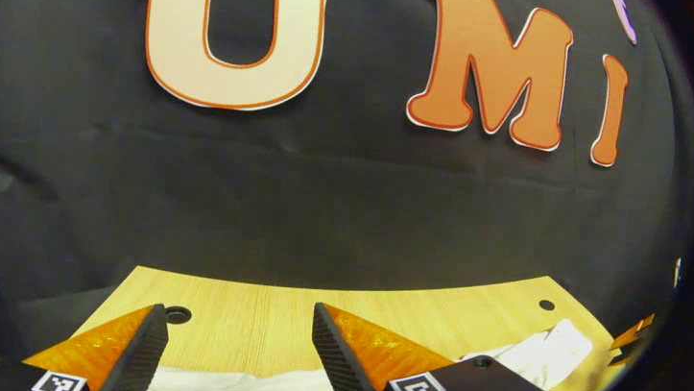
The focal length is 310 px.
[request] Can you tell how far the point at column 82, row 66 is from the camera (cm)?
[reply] Estimated at 30.8 centimeters.
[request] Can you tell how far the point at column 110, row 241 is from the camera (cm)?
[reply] Estimated at 45.4 centimeters.
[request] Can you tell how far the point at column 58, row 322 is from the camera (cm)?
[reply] Estimated at 38.0 centimeters.
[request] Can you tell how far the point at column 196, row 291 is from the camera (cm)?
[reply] Estimated at 51.6 centimeters.
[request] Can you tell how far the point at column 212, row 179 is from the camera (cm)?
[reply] Estimated at 44.6 centimeters.
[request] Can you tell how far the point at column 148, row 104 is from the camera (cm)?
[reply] Estimated at 37.6 centimeters.
